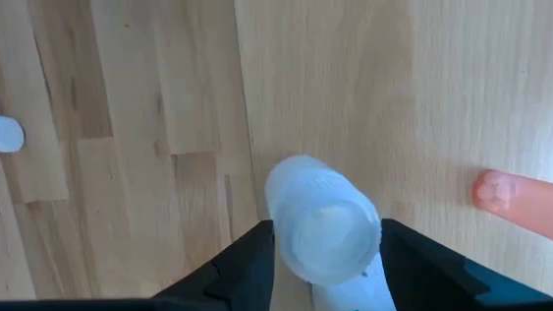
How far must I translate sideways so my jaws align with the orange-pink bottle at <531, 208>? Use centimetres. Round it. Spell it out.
right by nine centimetres
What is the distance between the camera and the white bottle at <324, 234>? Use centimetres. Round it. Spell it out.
nine centimetres
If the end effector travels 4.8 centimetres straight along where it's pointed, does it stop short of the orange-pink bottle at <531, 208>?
no
